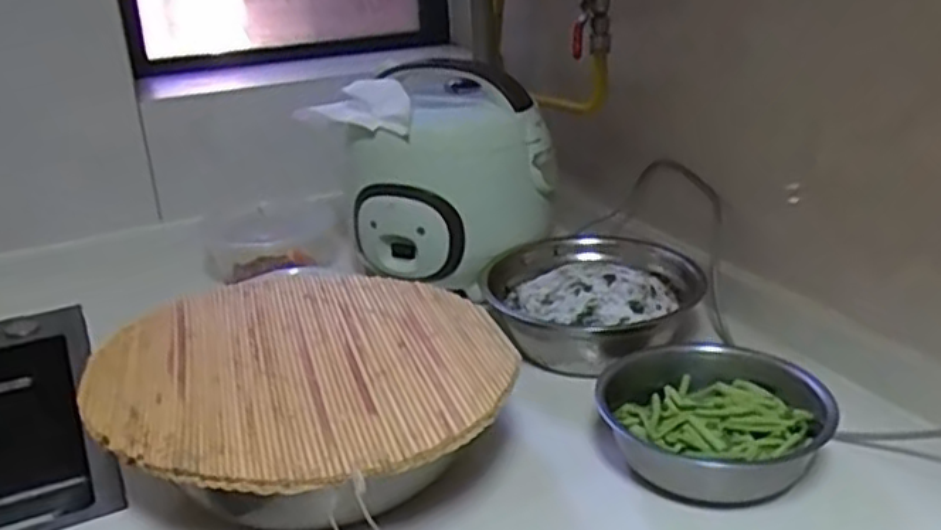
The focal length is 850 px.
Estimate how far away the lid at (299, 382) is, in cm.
70.9
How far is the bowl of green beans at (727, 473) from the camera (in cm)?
71.6
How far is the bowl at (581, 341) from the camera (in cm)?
91.7
